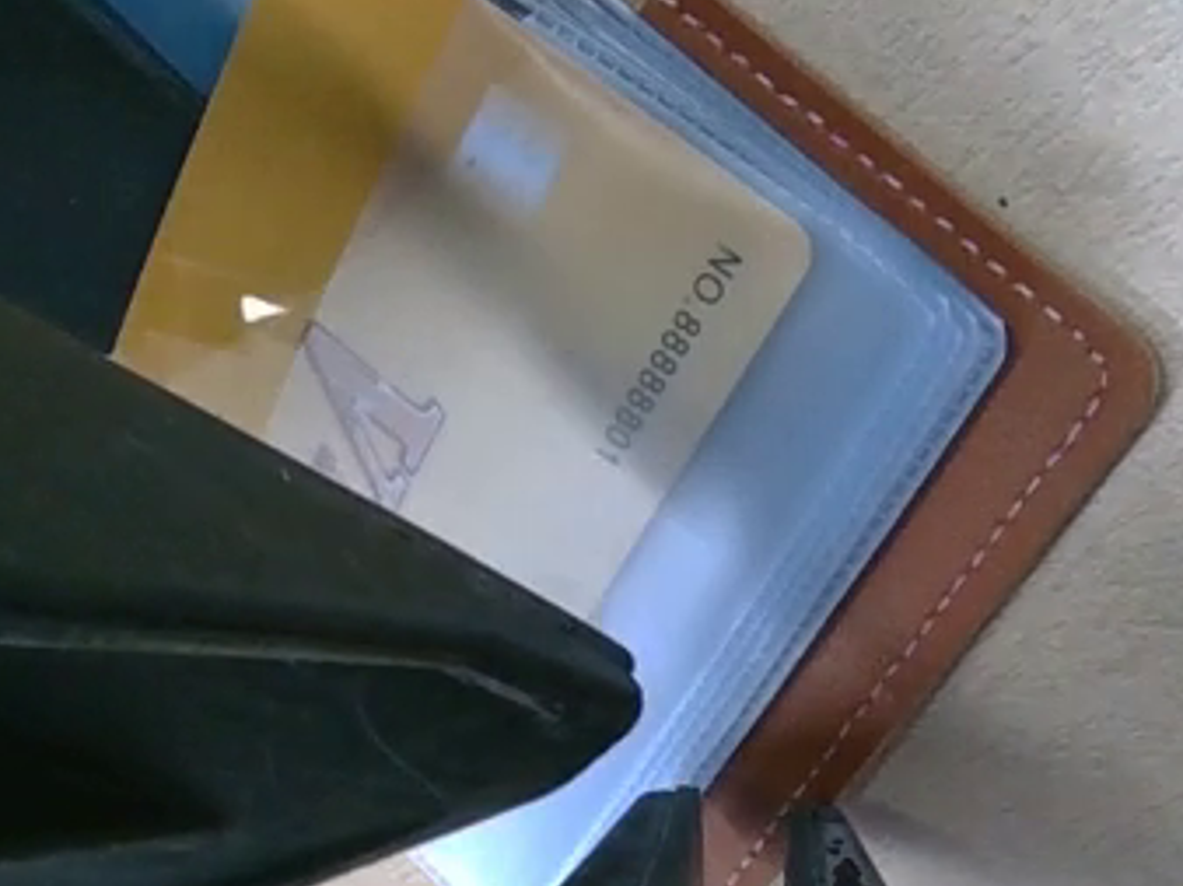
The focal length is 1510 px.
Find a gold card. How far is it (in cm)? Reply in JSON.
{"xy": [463, 285], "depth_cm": 14.1}
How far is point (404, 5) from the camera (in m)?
0.131
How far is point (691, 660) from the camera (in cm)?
14.9
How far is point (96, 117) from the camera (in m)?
0.135
